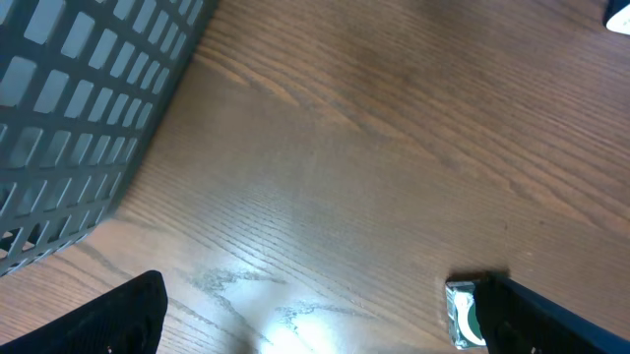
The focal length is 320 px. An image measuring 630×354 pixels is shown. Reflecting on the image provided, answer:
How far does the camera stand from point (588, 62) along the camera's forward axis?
1.109 ft

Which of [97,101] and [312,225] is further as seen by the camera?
[312,225]

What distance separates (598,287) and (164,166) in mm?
492

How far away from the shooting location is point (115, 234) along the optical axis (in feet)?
1.169

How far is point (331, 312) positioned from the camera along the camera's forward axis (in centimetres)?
35.2

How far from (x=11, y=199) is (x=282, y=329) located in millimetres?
268

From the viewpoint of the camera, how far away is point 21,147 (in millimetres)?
182

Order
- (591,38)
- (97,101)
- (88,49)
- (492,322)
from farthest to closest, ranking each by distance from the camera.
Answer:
(591,38)
(97,101)
(88,49)
(492,322)

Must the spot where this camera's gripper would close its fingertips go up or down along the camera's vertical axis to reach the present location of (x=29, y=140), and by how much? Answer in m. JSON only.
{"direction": "up", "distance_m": 0.056}

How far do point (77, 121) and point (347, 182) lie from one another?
0.241 m

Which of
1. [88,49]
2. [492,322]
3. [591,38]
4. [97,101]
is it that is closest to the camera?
[492,322]

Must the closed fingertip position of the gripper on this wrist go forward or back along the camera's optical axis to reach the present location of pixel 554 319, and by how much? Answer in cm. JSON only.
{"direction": "back", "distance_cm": 3.0}

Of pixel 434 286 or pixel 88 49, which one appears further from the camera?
pixel 434 286

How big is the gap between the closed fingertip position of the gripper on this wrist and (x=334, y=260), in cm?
26.2

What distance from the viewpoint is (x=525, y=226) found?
34.4 centimetres

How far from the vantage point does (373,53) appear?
0.345 m

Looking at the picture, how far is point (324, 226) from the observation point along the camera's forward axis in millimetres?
350

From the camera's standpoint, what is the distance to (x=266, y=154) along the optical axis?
1.148 feet

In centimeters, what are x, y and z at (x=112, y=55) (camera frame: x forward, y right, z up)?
(21.6, -14.0, 8.4)

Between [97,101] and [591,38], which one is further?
[591,38]

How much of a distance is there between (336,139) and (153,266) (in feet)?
0.817

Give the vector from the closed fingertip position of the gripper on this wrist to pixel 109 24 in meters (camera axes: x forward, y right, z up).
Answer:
(0.104, -0.130, 0.131)

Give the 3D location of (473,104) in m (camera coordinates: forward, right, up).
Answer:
(0.343, 0.169, 0.079)

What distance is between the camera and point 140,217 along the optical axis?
355 mm

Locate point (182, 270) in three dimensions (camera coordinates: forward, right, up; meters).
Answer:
(0.355, -0.151, -0.104)

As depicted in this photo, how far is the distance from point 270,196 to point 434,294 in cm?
20.9

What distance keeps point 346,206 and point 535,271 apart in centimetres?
21.8
